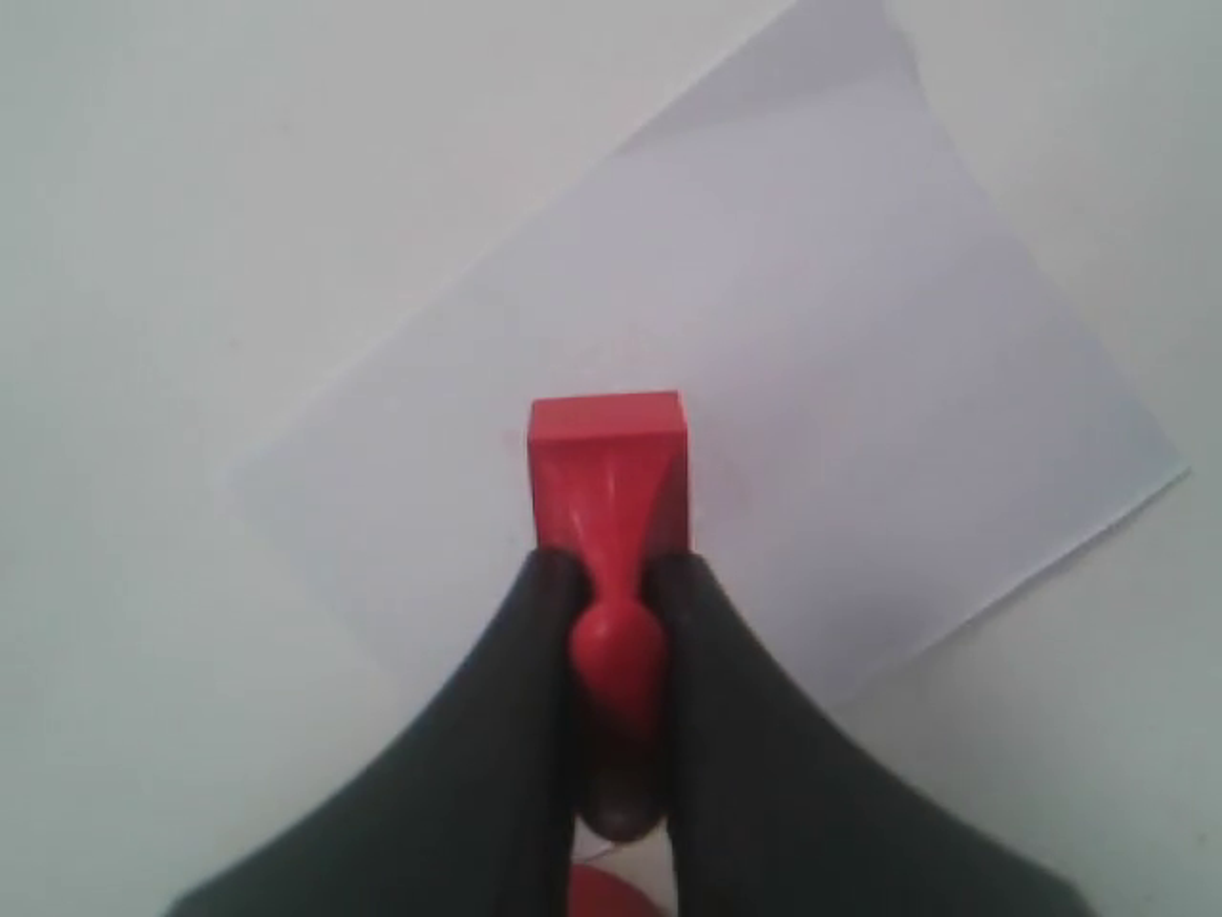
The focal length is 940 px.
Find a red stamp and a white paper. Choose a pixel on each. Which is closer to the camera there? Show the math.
Red stamp: pixel (606, 449), depth ≈ 11.7 cm
White paper: pixel (820, 327), depth ≈ 16.9 cm
Comparison: 11.7 < 16.9
Closer to the camera: red stamp
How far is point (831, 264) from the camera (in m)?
0.17
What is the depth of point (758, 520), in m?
0.18
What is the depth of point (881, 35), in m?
0.16
